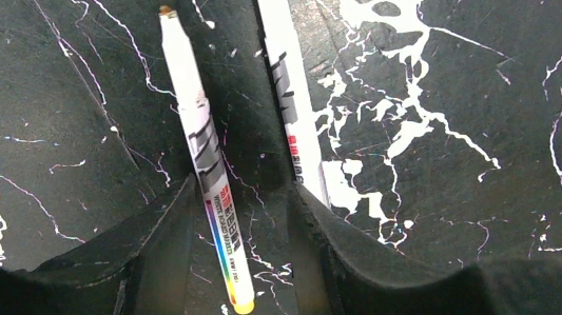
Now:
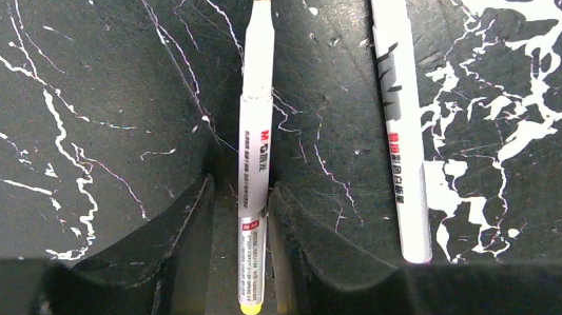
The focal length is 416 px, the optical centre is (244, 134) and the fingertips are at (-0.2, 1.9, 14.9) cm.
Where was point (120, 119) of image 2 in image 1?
[26, 133]
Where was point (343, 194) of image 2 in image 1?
[253, 197]
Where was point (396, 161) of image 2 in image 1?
[297, 162]
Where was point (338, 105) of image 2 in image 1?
[241, 112]
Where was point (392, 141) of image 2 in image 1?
[291, 143]
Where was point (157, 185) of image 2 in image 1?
[69, 199]
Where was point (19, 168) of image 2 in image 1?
out of view
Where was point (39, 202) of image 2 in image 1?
out of view
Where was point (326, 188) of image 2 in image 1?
[236, 192]
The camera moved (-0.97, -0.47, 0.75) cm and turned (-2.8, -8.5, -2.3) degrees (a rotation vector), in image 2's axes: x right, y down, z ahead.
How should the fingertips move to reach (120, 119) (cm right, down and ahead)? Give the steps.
In image 1: (26, 133)
Lens distortion: small, but the shift is too small to rely on once the turn is undone
Estimated depth ~ 13.6 cm
Right of the camera = (x - centre x) * depth / focal length = (120 - 244) * 13.6 / 416 = -4.1 cm
Down from the camera = (y - centre y) * depth / focal length = (119 - 134) * 13.6 / 416 = -0.5 cm
Offset = (right, down, depth) - fingertips = (-4.1, -0.5, 13.6) - (-0.2, 1.9, 14.9) = (-3.9, -2.4, -1.3) cm
If I closed now, would that point be between the fingertips? no
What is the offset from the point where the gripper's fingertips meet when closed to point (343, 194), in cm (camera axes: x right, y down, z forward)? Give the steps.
In image 1: (253, 197)
Lens distortion: small
Corrected for the turn = (253, 197) rotated by (2.8, 8.5, 2.3) degrees = (313, 179)
Shift in x = 313 - 343 = -30 px
Pixels from centre = 313 - 244 = 69 px
Depth = (focal length * move right - pixels from centre * move ahead) / shift = (416 * (-0.97) - 69 * 0.75) / (-30) = (-403.52 - 51.75) / (-30) = -455.27 / (-30) = 15.2 cm
Right of the camera = (x - centre x) * depth / focal length = (343 - 244) * 15.2 / 416 = 3.6 cm
Down from the camera = (y - centre y) * depth / focal length = (194 - 134) * 15.2 / 416 = 2.2 cm
Offset = (right, down, depth) - fingertips = (3.6, 2.2, 15.2) - (-0.2, 1.9, 14.9) = (3.8, 0.3, 0.3) cm
If I closed now, would that point be between the fingertips? maybe
